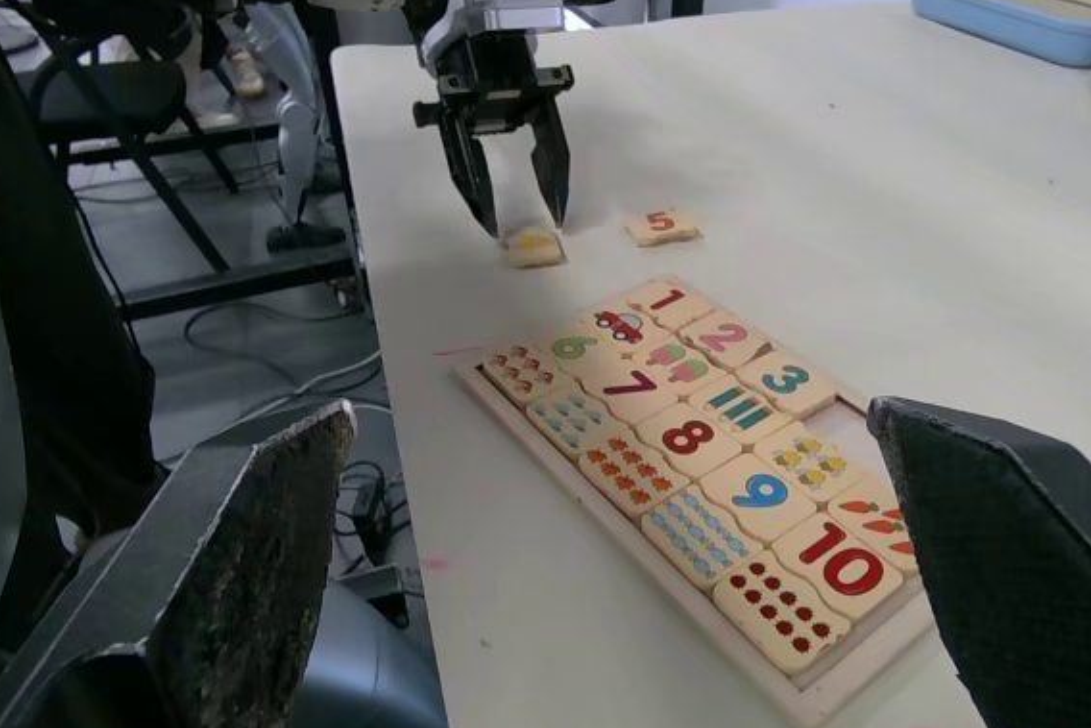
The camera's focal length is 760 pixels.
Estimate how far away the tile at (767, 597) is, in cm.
22.7
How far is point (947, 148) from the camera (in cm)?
50.2
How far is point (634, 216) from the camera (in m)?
0.445
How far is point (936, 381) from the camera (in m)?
0.319
